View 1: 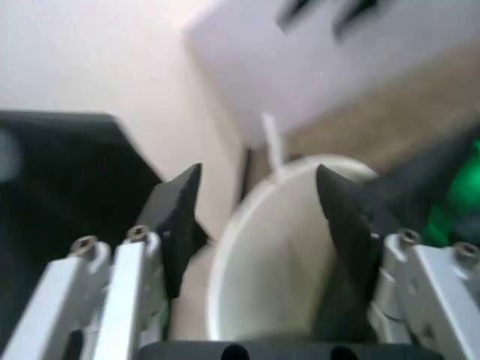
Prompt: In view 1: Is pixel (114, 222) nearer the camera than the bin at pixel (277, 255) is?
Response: Yes.

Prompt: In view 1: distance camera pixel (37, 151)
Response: 0.308 meters from the camera.

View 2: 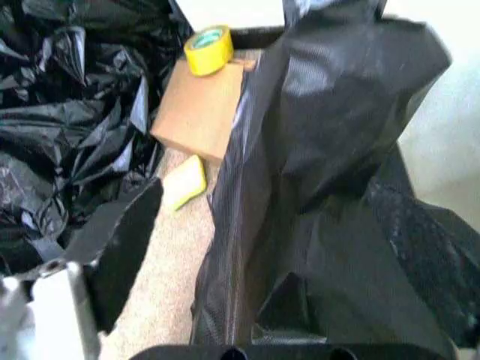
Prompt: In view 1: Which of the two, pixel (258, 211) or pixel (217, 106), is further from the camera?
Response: Farther: pixel (217, 106)

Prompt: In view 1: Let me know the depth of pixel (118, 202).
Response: The depth is 0.365 meters.

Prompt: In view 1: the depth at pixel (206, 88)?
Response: Roughly 0.775 meters.

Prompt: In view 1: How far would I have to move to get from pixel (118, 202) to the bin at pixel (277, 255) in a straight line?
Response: The distance is about 0.266 meters.

